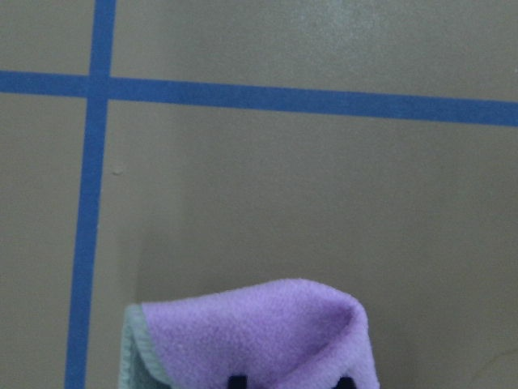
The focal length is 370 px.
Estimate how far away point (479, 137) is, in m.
0.156
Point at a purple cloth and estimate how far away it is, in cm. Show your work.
Position in the image: (288, 334)
Opposite edges: (150, 334), (367, 334)
Span in the image = 367 − 150 = 217 px
True span ≈ 8.6 cm
Depth = focal length × true span ÷ span in the image = 370 × 8.6 ÷ 217 = 14.7 cm
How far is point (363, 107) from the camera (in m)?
0.159
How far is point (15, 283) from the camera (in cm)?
17.5
